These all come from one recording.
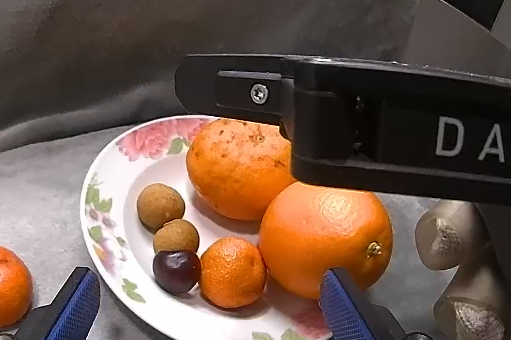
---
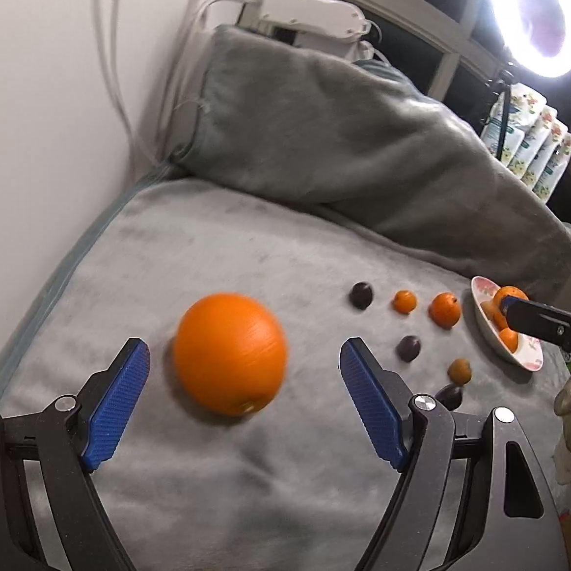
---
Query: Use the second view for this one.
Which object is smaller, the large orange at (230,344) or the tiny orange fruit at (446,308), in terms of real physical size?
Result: the tiny orange fruit
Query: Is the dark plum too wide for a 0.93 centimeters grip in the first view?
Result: yes
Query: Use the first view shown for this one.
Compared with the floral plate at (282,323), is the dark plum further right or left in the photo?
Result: left
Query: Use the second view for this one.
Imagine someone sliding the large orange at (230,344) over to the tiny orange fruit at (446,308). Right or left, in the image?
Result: right
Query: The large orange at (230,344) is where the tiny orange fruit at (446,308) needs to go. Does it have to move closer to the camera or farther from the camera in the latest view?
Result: closer
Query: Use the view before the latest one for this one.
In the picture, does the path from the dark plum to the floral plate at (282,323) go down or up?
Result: down
